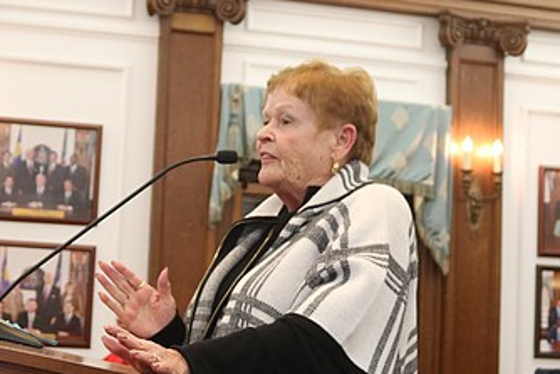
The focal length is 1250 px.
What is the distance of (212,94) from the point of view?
27.7 ft

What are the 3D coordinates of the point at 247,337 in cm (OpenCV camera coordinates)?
(-6, 25, 210)

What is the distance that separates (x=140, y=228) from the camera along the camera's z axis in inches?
329

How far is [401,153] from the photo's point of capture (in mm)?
8711

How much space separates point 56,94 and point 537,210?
11.7 feet

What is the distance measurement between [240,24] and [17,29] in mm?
1527

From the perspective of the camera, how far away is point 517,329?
9.04 m

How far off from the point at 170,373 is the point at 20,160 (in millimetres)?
6343

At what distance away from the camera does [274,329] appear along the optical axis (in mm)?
2112

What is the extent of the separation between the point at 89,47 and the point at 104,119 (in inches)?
19.7

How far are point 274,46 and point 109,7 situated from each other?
1172 mm

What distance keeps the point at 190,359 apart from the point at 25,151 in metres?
6.33

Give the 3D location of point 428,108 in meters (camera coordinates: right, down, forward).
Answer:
(1.05, -0.55, 8.86)

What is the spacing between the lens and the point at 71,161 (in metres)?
8.24

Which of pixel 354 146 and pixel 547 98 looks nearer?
pixel 354 146

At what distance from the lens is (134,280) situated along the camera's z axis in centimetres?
235

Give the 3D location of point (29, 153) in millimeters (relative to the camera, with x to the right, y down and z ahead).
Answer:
(-1649, -220, 8185)

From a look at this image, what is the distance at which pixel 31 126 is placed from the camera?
26.9 ft

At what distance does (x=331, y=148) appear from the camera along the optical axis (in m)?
2.46

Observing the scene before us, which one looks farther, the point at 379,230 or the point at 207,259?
the point at 207,259

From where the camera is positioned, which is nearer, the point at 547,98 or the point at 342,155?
the point at 342,155
